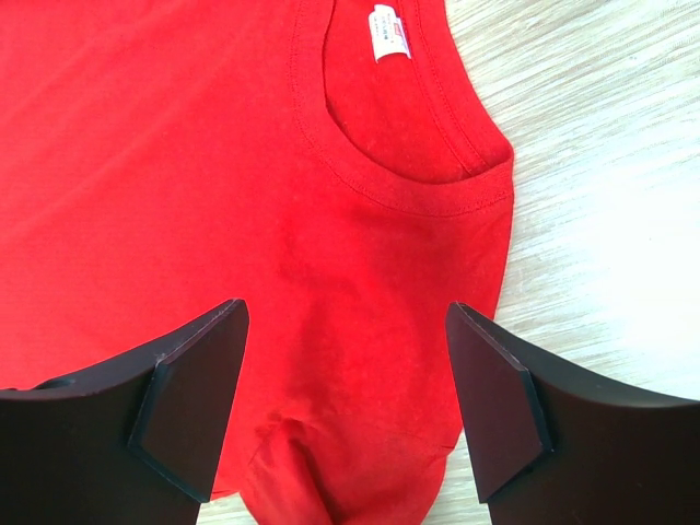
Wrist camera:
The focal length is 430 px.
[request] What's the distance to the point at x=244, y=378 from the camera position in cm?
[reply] From the lens, the point at x=244, y=378 is about 30.7 centimeters away.
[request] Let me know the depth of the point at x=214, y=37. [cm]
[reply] The image puts the point at x=214, y=37 at a depth of 28.6 centimeters.
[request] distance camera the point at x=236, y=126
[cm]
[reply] From where the picture was taken, the point at x=236, y=126 is about 28.7 centimeters away.
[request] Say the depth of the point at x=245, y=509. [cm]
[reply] The estimated depth of the point at x=245, y=509 from the camera is 32.8 centimeters.
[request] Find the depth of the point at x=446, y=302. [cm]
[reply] The z-distance from the camera to the point at x=446, y=302 is 25.3 centimeters.
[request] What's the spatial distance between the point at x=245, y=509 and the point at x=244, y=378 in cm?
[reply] The point at x=245, y=509 and the point at x=244, y=378 are 10.9 centimeters apart.
